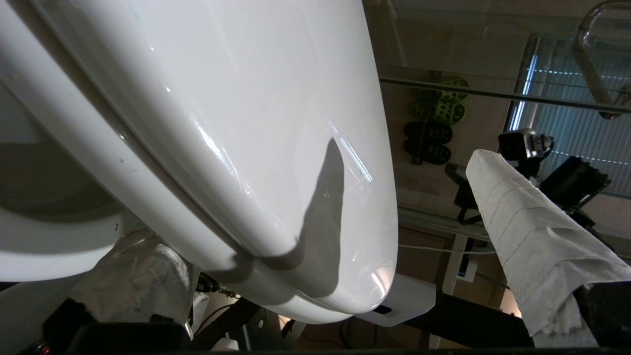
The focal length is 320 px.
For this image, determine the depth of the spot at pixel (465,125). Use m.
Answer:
1.412 m
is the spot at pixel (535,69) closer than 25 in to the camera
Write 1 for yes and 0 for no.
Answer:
0
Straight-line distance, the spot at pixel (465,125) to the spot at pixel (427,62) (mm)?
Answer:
326 mm
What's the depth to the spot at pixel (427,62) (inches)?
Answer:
56.5 in
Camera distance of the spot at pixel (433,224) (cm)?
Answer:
110.8 cm
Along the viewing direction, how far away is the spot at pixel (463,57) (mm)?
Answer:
1343 mm
